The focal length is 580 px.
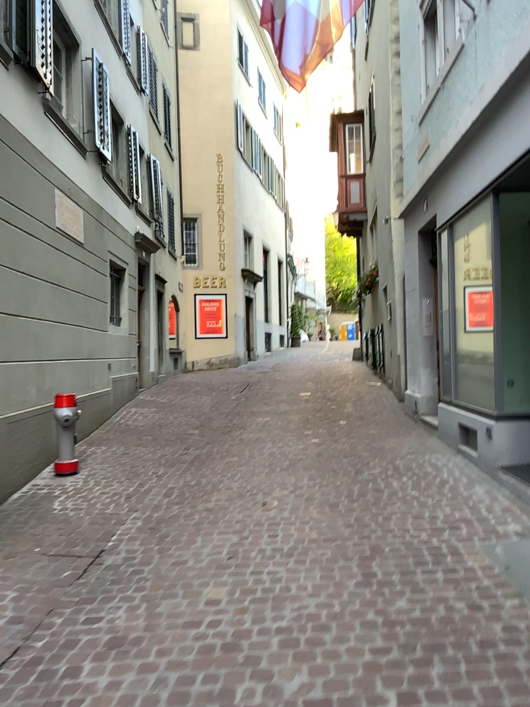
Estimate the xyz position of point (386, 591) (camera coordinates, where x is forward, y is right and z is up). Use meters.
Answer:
(2.87, 0.60, -1.21)

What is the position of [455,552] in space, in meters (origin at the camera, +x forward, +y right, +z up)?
(3.28, 1.08, -1.16)

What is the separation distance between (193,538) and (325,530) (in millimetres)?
864

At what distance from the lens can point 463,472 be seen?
4.93 m

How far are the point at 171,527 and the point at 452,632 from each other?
83.8 inches

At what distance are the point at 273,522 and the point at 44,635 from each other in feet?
5.45

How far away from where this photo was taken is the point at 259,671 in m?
2.32

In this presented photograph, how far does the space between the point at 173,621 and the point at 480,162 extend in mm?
4175

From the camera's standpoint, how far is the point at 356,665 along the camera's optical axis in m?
2.29

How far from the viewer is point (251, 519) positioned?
4086 mm

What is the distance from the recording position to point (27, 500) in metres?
4.72

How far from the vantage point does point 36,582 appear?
10.9 ft

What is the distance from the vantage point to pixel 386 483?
469 cm

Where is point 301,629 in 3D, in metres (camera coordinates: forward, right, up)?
(2.60, 0.16, -1.26)

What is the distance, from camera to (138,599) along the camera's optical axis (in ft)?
9.94

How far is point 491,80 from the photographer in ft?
13.5
